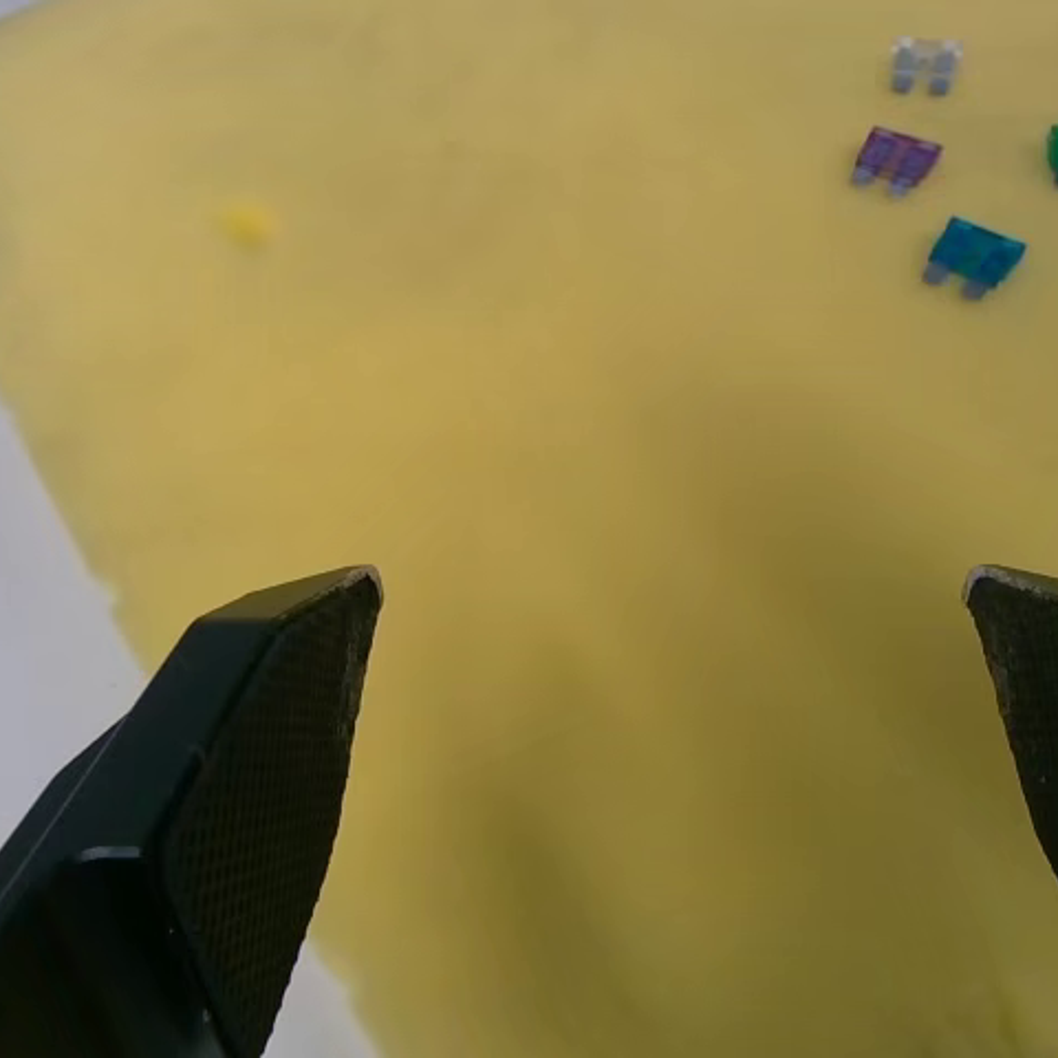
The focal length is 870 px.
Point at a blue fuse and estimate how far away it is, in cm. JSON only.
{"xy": [968, 252], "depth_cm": 20.4}
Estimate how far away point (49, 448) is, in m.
0.230
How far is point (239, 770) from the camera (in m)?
0.065
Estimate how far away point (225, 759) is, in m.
0.063
